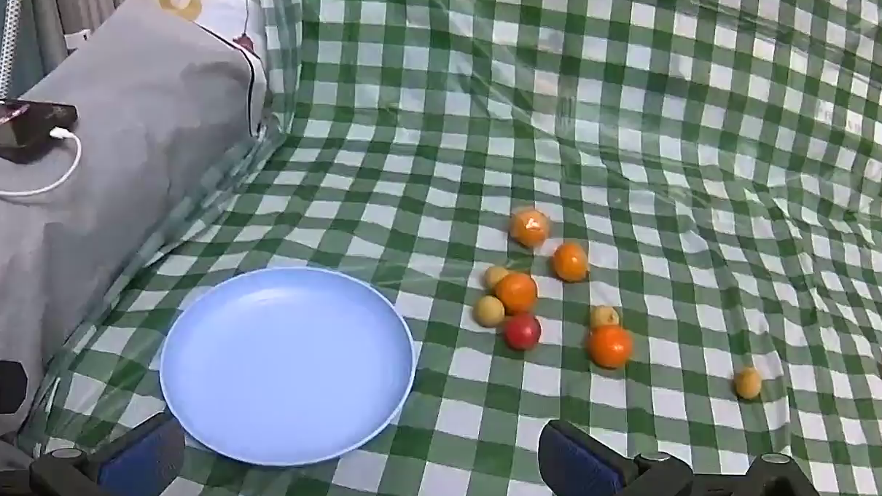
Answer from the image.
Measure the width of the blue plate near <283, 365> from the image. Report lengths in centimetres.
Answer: 19.7
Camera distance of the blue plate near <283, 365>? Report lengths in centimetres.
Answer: 42.8
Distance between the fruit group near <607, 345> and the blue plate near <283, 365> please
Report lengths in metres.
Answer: 0.269
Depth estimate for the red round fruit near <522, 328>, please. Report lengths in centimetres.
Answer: 44.4
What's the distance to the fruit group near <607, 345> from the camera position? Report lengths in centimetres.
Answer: 42.5
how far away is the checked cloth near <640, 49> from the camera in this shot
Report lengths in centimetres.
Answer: 59.1
